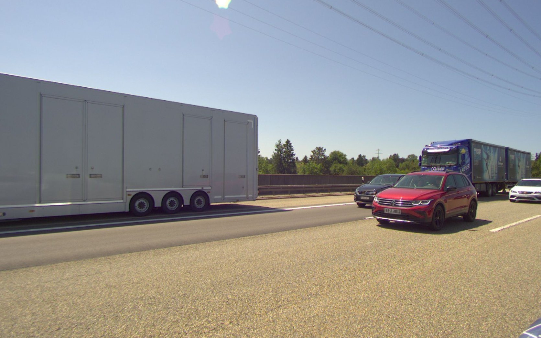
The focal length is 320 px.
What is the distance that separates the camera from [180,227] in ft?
28.4

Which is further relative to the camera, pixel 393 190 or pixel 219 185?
pixel 219 185

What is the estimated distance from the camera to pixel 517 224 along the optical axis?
957 centimetres

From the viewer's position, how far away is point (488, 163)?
2303cm

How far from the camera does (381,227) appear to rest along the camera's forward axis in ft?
29.8

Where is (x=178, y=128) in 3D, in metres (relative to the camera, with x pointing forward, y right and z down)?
(12.04, -3.42, -1.46)

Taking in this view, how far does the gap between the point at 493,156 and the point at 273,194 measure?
55.9 feet

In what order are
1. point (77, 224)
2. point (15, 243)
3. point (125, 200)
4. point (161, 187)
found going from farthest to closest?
point (161, 187) → point (125, 200) → point (77, 224) → point (15, 243)

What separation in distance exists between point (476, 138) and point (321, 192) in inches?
436

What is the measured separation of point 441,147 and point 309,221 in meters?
15.1

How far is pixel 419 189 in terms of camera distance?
9.10 metres

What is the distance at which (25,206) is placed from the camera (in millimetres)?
9074

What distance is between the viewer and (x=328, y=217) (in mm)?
10995

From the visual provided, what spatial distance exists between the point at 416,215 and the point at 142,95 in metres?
9.49

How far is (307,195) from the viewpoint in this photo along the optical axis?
2066 cm

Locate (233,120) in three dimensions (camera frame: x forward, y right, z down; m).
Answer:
(13.62, -1.57, -1.98)

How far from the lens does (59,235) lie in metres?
7.54

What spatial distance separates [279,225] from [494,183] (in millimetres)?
22770

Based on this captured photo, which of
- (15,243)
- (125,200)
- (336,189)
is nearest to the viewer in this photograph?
(15,243)

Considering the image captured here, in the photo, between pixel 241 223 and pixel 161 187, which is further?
pixel 161 187

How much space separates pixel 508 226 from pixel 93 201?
41.5 feet

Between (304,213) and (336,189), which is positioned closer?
(304,213)

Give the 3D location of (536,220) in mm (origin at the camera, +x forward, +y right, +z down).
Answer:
(10459, 8809, 1646)
